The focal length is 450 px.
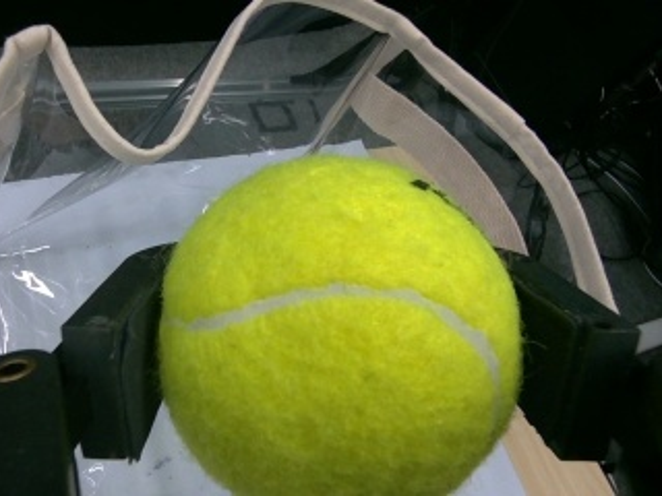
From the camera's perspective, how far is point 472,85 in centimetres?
21.4

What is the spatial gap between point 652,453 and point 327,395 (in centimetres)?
4.6

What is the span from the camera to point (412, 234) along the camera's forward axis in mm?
68

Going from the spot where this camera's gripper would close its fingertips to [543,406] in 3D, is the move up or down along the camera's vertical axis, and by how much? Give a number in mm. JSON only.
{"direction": "down", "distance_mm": 21}

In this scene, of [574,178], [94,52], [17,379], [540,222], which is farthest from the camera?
[574,178]

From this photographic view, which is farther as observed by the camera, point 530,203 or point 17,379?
point 530,203

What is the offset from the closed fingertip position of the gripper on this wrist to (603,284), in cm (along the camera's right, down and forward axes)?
(10.7, 0.8, 7.2)

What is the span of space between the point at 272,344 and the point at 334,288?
0.012 m

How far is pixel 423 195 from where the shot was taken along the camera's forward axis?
0.076 meters

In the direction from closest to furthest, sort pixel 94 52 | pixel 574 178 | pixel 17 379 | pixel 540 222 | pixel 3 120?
1. pixel 17 379
2. pixel 3 120
3. pixel 94 52
4. pixel 540 222
5. pixel 574 178

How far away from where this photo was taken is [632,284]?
1445 millimetres

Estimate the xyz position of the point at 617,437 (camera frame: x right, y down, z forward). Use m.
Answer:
(0.044, 0.029, 0.073)

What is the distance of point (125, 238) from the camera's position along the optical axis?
13.14 inches

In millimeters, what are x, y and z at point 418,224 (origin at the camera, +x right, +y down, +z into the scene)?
(13, -4, 69)

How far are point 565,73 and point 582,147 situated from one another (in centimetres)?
40.7

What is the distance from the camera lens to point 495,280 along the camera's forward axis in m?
0.072

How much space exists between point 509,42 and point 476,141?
0.354 meters

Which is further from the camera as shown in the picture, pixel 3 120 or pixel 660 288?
pixel 660 288

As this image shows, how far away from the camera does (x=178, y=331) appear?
2.74 inches

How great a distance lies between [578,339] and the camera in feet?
0.241

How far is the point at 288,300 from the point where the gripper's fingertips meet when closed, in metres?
0.050

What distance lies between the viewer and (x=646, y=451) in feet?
0.220

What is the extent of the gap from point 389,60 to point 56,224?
26.4cm

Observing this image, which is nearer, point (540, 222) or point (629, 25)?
point (629, 25)

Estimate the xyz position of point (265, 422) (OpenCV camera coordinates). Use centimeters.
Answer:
(-0.9, 2.4, 6.2)

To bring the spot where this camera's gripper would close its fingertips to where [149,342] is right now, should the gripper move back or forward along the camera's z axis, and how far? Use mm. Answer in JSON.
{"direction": "back", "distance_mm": 38}
